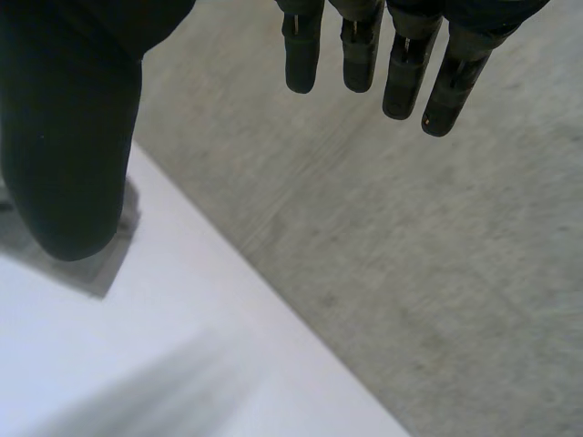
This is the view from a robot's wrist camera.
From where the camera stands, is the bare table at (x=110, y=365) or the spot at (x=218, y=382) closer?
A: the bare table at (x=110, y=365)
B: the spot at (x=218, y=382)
A

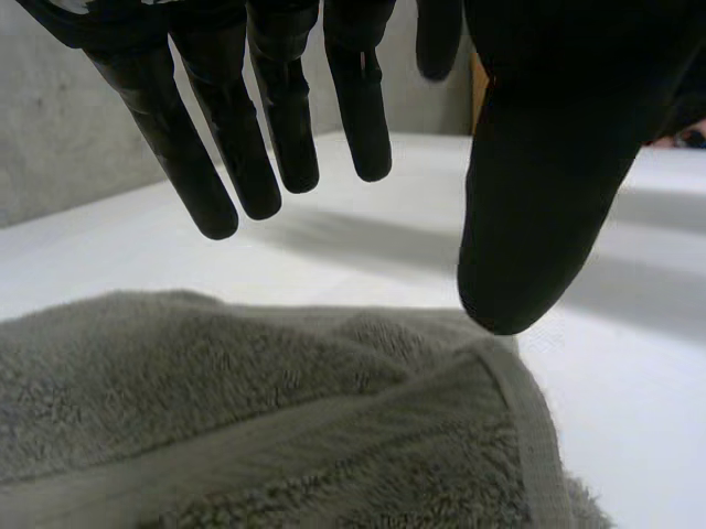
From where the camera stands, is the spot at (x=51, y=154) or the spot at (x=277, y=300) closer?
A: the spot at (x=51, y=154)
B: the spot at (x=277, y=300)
B

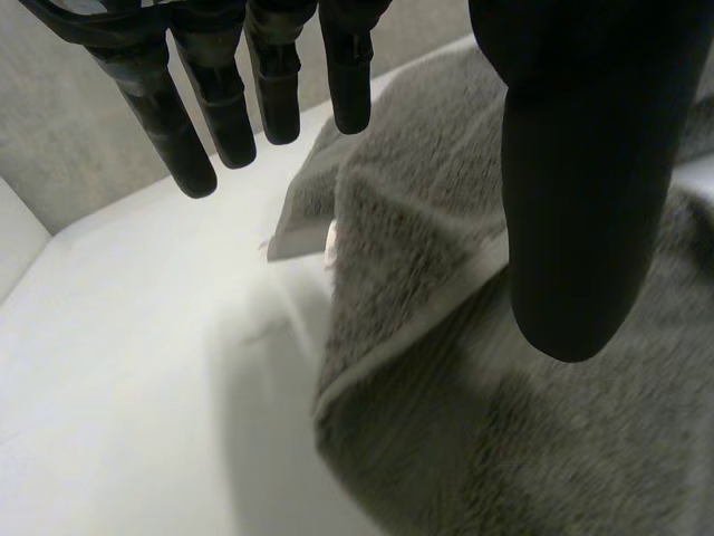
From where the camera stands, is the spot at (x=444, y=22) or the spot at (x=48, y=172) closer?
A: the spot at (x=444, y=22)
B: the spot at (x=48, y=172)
B

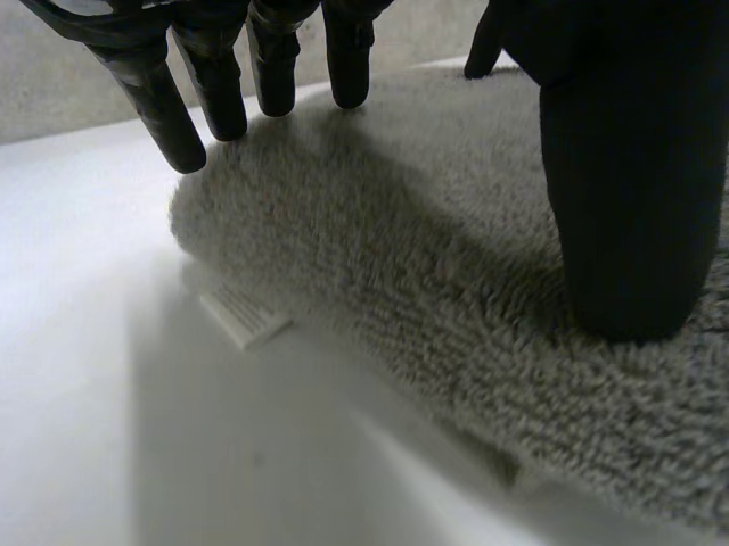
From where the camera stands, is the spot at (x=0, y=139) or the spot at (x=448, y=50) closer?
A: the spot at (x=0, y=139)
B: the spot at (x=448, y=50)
A

